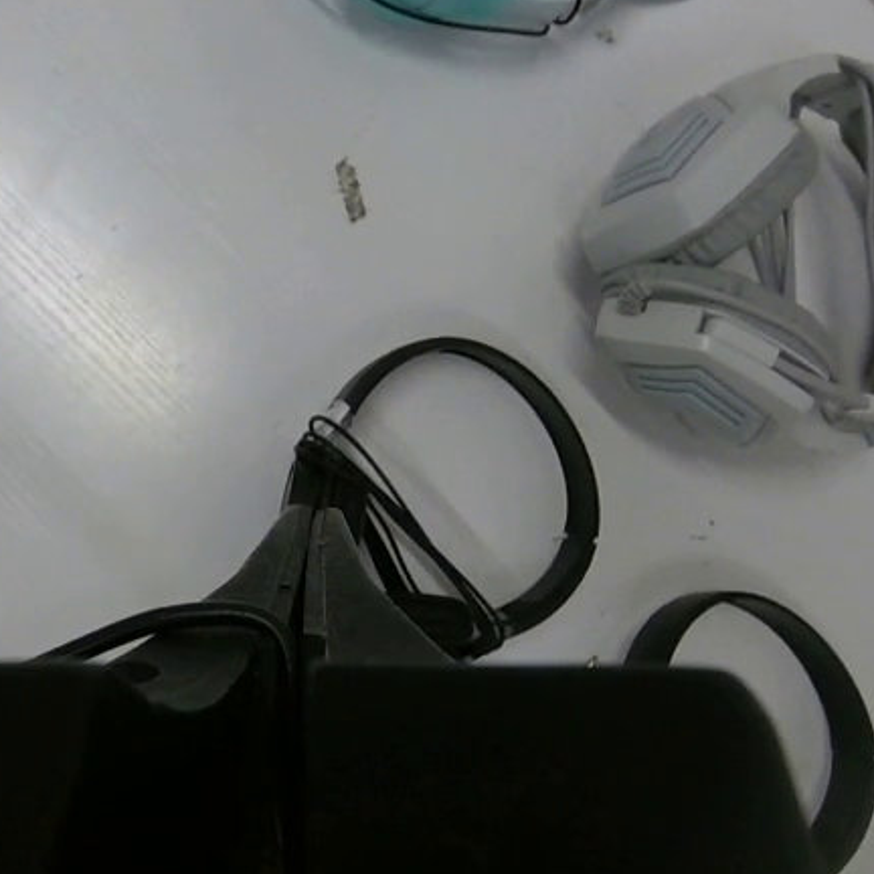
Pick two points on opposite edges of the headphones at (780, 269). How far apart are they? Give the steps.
True size ~ 17.1 cm
Edges: (752, 74), (806, 446)
Size in the image = sqrt((806 - 752)**2 + (446 - 74)**2) = 376 px
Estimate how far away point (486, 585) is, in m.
0.398
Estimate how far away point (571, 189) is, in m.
0.415
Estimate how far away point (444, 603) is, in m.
0.334
